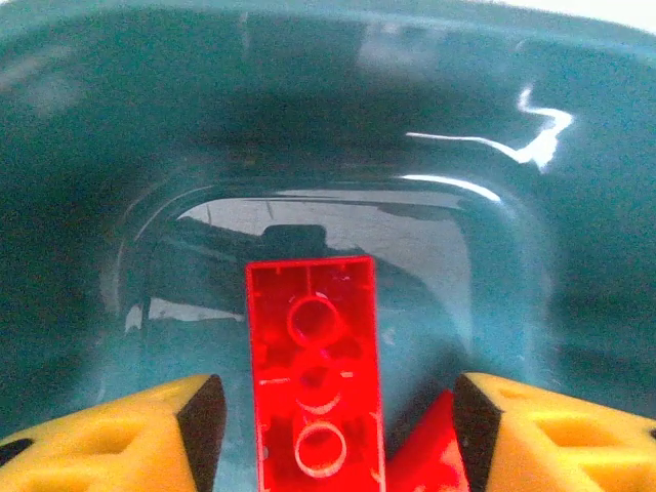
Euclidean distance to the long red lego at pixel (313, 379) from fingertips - 0.3 inches
